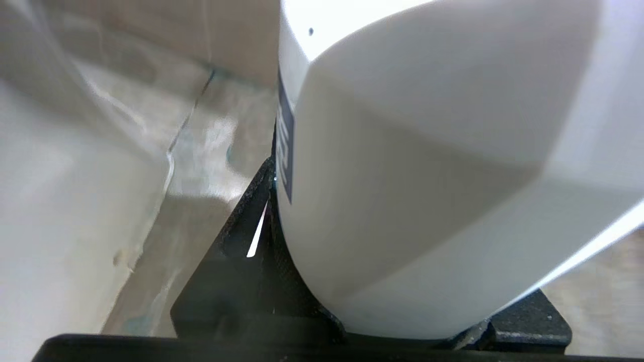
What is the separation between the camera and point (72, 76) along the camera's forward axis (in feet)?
1.412

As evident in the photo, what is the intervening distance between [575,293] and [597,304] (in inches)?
1.53

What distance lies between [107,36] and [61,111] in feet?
0.492

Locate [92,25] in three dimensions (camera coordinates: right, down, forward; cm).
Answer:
(-34.3, -23.0, 47.3)

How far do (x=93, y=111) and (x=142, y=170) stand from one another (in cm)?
11.2

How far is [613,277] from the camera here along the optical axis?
523 mm

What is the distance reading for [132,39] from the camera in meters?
0.482

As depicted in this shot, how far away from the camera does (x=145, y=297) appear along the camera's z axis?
0.358 meters

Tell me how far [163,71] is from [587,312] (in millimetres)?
730

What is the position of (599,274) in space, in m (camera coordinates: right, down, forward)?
(0.448, 0.152, 0.521)

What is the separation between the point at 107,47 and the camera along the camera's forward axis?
467 mm

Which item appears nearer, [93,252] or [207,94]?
[93,252]

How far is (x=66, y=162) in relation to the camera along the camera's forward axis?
0.371 meters

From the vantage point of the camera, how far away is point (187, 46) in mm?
479

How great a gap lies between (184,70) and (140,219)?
23.9 cm

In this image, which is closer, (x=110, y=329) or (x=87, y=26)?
(x=110, y=329)

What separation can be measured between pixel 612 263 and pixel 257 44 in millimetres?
671

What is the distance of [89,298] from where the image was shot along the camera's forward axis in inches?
13.00

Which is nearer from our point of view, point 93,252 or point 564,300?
point 93,252

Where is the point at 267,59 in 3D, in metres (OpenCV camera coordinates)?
(-0.082, -0.177, 0.465)

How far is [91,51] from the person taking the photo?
1.505ft
